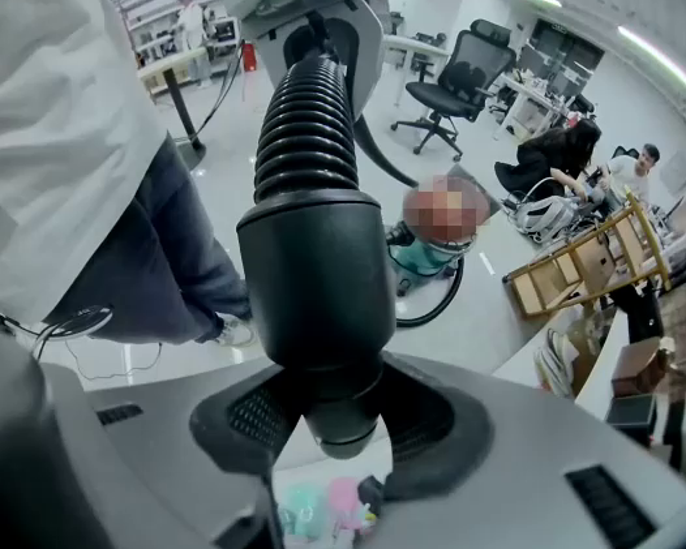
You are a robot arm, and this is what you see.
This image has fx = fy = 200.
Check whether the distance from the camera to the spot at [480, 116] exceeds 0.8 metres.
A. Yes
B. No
A

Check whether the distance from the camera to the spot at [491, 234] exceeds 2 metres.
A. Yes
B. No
B

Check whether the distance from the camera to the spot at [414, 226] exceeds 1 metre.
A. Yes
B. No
B

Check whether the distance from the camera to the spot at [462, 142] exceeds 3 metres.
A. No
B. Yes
A

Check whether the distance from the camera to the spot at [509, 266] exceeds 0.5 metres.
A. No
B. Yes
B

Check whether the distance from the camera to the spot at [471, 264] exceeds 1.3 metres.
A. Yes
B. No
B

